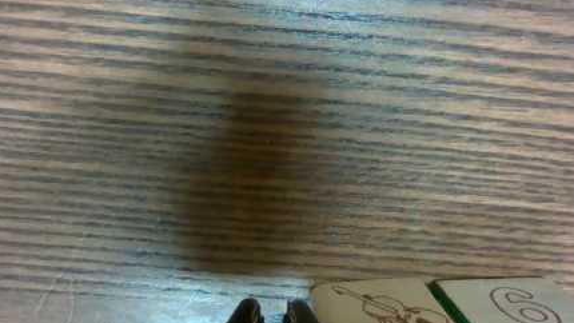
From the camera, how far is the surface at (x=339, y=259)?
11cm
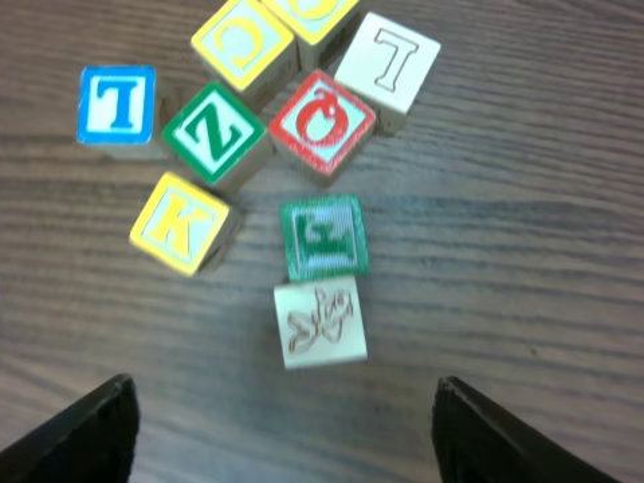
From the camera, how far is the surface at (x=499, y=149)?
19cm
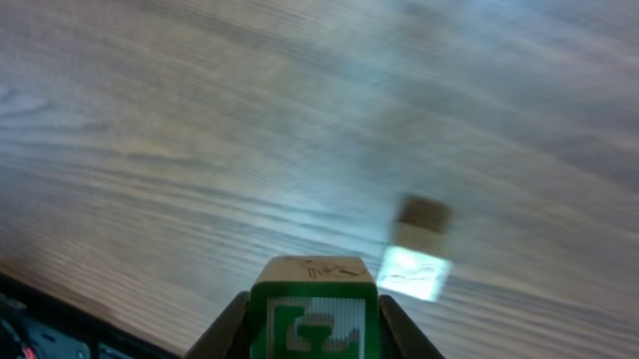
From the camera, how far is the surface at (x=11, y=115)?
27cm
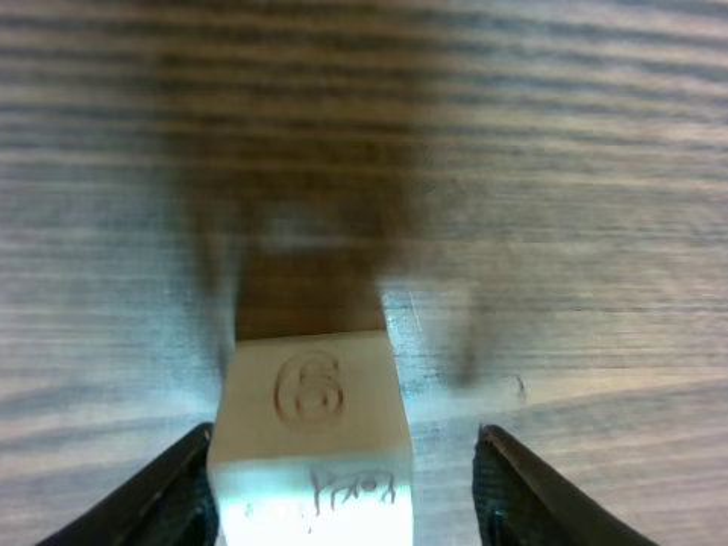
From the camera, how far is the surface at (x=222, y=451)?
7cm
